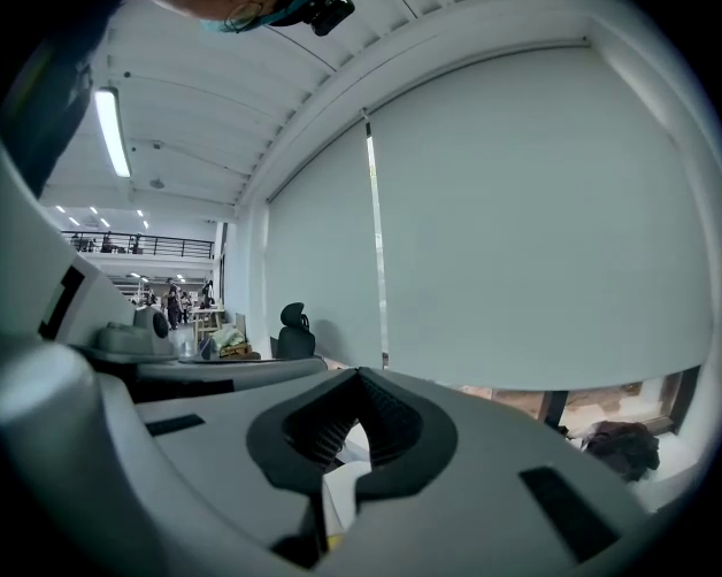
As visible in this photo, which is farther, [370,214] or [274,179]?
[274,179]

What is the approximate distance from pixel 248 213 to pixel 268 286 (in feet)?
3.950

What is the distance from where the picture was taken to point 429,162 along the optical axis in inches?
28.27

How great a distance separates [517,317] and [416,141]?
0.981m

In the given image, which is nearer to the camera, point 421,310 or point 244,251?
point 421,310

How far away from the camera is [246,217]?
7.272 ft

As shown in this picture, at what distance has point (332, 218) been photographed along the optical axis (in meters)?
1.181

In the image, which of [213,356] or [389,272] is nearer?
[389,272]

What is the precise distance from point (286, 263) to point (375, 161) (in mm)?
1217

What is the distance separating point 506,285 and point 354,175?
1084 millimetres

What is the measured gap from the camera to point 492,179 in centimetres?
54.3

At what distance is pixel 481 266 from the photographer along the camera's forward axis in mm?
602

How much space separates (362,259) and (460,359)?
0.718 m

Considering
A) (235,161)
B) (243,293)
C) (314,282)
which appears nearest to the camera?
(314,282)

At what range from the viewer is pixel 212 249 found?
505.0cm

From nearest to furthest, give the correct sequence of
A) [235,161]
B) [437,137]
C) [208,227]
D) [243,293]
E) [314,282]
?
1. [437,137]
2. [314,282]
3. [235,161]
4. [243,293]
5. [208,227]

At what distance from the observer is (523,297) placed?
49.7 centimetres

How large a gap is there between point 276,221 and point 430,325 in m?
1.981

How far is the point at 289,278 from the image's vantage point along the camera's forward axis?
160.3cm

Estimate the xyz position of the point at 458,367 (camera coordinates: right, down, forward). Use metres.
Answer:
(0.415, 0.339, 0.650)

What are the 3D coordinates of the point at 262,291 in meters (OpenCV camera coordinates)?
(-1.303, 0.041, 2.127)

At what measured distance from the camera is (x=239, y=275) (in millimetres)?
2341

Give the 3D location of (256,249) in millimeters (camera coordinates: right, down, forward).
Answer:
(-1392, -512, 2094)
